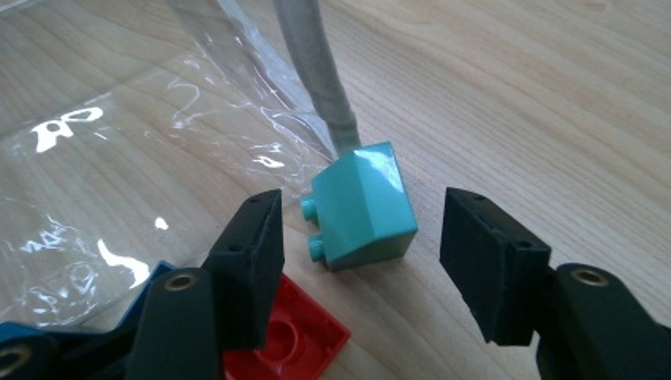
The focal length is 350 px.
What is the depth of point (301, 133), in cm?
15.1
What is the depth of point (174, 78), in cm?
16.9
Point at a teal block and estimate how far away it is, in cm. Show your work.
Pixel: (356, 206)
Edges: (345, 156), (368, 261)
Apparent size = √((368 − 345)² + (261 − 156)²) = 107 px
Physical size ≈ 3.6 cm
Depth = focal length × physical size / apparent size = 350 × 3.6 / 107 = 11.8 cm
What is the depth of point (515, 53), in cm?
16.3
